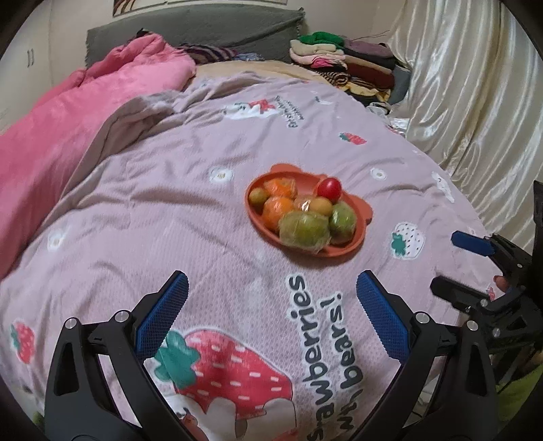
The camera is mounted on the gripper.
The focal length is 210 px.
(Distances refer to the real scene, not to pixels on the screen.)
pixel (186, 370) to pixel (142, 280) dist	3.6 in
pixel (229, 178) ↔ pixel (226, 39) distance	74.6 in
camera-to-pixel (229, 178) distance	11.2 in
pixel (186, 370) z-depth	5.0 in
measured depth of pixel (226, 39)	52.8 in
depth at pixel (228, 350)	5.8 in
